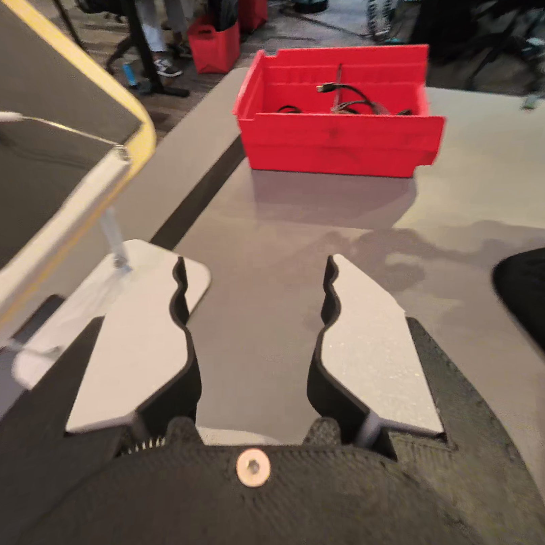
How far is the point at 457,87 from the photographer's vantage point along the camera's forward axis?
200.5cm

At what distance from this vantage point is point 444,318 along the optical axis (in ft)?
1.073

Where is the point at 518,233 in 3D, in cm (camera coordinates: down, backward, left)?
(-5.2, -38.9, -32.5)

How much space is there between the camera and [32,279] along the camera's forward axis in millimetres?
176

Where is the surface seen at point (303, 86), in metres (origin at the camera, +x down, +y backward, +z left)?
(-0.356, -0.536, -0.054)

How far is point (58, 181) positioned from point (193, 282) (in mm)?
188

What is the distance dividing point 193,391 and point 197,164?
50.2cm

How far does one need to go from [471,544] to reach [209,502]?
4.0cm

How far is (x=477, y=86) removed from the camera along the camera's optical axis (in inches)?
78.55

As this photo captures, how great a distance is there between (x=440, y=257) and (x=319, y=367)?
0.366 m

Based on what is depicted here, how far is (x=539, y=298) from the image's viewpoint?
317 millimetres

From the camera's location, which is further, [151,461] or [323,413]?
[323,413]

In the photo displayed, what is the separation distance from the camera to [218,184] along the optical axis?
46.9 centimetres

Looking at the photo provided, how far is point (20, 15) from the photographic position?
214mm

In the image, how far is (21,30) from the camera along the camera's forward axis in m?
0.212

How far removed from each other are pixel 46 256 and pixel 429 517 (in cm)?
23.2

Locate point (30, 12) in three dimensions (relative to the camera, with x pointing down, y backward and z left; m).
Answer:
(-0.218, -0.220, 0.205)

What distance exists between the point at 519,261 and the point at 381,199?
0.184 m

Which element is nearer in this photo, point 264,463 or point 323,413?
point 264,463

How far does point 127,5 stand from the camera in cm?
175.9
